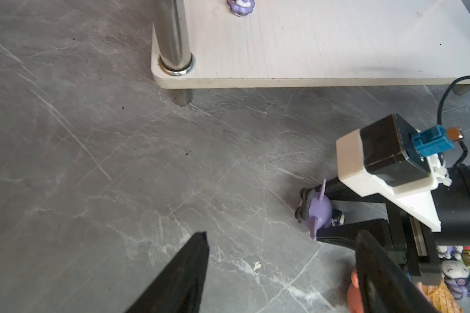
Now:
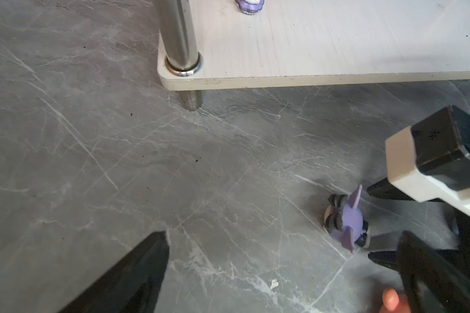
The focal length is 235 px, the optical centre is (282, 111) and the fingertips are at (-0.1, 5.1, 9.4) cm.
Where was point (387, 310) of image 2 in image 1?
[354, 287]
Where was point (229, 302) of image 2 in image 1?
[216, 282]
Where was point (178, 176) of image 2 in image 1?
[169, 168]
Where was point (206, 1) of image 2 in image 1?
[198, 0]
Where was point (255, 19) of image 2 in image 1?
[245, 21]
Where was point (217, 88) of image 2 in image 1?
[208, 87]
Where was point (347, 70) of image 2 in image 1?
[330, 74]
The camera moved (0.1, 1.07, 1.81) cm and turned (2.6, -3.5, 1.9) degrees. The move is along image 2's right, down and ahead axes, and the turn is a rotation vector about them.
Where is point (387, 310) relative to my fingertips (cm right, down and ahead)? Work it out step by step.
In image 1: (354, 287)
Lens distortion: small
Without the rotation = (354, 287) rotated by (-2.6, 3.5, -1.9) degrees = (379, 306)
Shift in x = 379 - 387 = -8 px, too small to triangulate
Depth by eye: about 18.8 cm
Right of the camera: about 8.5 cm
Down from the camera: about 15.0 cm
From the fingertips = (right, down, depth) - fingertips = (8.5, 15.0, 18.8) - (-0.1, 5.1, 9.4) = (8.6, 9.9, 9.4) cm
Between the fingers? no
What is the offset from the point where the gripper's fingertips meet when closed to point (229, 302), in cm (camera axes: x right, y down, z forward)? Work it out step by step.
In image 1: (216, 282)
Lens distortion: small
Without the rotation = (216, 282) rotated by (-2.6, 3.5, -1.9) degrees = (235, 298)
Shift in x = 235 - 229 = 6 px, too small to triangulate
Depth by eye: about 18.9 cm
Right of the camera: about -4.3 cm
Down from the camera: about 14.4 cm
From the fingertips = (right, down, depth) - fingertips = (-4.3, 14.4, 18.9) - (-0.1, 5.1, 9.4) = (-4.2, 9.3, 9.5) cm
Between the fingers? no
